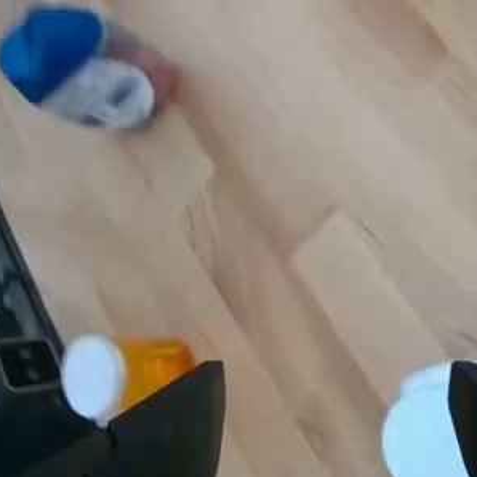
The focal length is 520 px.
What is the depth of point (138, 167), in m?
0.368
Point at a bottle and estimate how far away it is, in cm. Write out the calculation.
Location: (117, 368)
Edge pixels: (66, 397), (157, 339)
Size in pixels = sqrt((157 - 66)^2 + (397 - 339)^2) = 108 px
Real size ≈ 6.0 cm
Depth = focal length * real size / size in pixels = 520 * 6.0 / 108 = 28.9 cm
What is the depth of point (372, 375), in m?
0.270
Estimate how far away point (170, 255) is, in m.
0.348
